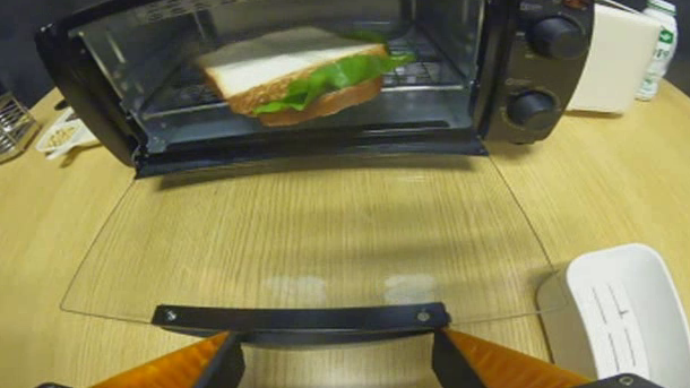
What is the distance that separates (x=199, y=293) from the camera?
0.232m

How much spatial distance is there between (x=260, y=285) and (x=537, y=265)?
0.189 meters

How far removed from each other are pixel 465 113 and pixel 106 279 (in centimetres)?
32.0

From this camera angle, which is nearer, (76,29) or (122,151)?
(76,29)

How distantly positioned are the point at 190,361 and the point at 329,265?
13.5 centimetres

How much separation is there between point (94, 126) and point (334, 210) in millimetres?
214

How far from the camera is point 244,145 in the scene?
0.291 metres

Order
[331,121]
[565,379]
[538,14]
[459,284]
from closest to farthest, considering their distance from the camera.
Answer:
[565,379]
[538,14]
[459,284]
[331,121]

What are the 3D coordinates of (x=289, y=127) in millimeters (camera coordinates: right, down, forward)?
(-45, -62, 293)

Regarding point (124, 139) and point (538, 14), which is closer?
point (538, 14)

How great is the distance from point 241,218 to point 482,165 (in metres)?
0.198

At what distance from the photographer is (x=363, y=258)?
9.48 inches

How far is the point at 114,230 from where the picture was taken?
28.0 cm

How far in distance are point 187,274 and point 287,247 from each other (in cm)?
7.8

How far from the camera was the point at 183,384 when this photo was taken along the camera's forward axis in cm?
9.6

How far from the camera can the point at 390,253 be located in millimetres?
242

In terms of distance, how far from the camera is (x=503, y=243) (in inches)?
9.37

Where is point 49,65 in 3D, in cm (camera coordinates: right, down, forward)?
(-20.8, -11.0, 18.3)

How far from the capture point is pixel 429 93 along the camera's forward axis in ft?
0.891

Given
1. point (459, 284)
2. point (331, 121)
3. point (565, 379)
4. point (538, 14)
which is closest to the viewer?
point (565, 379)

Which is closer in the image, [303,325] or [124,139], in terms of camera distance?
[303,325]

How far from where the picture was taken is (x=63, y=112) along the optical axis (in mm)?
500

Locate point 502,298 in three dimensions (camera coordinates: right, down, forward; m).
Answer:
(0.101, 0.075, 0.212)
